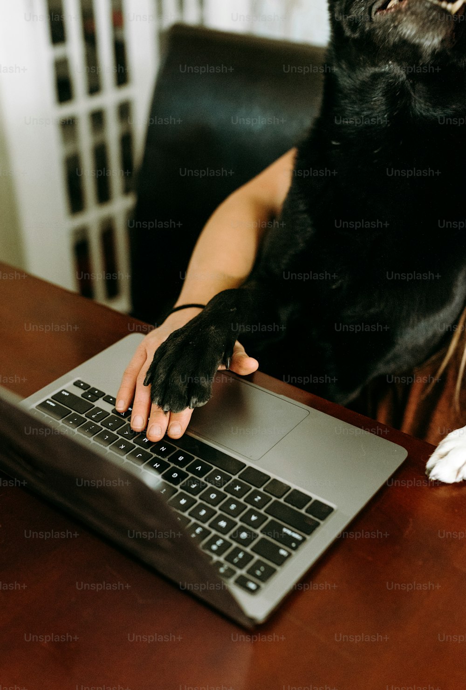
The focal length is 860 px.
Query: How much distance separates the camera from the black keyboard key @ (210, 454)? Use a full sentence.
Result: Relative to the camera, the black keyboard key @ (210, 454) sits at a depth of 71.1 cm.
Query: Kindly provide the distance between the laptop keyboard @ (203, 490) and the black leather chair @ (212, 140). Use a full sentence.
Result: The laptop keyboard @ (203, 490) and the black leather chair @ (212, 140) sit about 69.8 cm from each other.
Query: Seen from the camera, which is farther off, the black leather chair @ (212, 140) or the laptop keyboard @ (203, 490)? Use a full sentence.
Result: Of the two, the black leather chair @ (212, 140) and the laptop keyboard @ (203, 490), the farther is the black leather chair.
